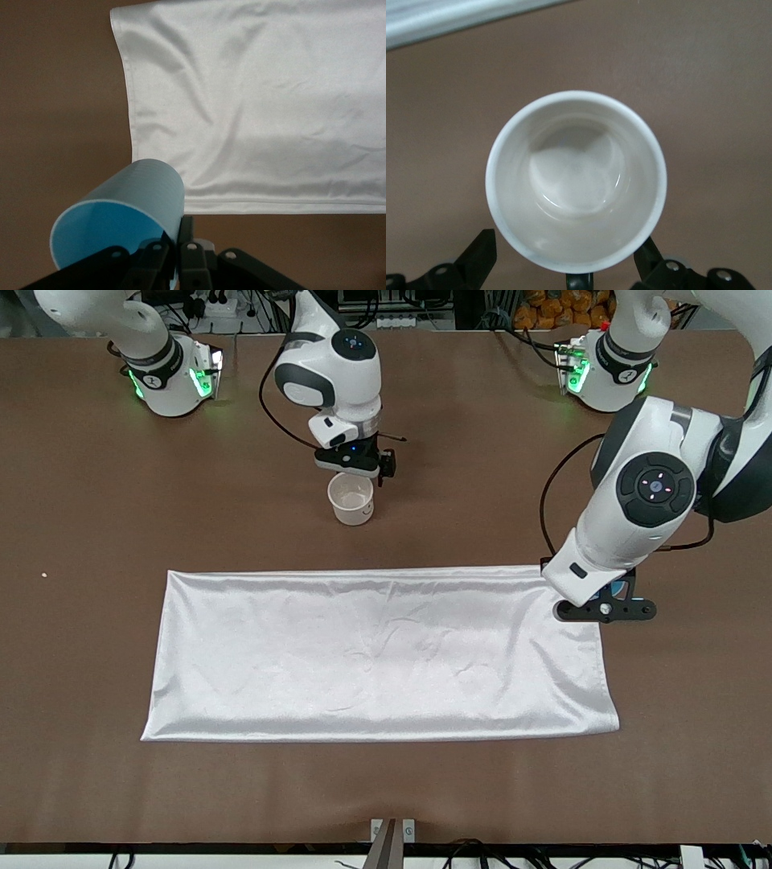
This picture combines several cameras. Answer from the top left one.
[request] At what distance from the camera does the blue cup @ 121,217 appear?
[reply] 18.8 centimeters
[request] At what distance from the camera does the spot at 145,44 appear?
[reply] 36.5 centimeters
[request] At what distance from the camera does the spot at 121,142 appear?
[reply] 41.8 centimeters
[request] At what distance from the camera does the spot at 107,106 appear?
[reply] 40.6 centimeters
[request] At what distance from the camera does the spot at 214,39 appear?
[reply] 35.7 centimeters
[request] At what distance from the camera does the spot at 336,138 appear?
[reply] 37.2 centimeters
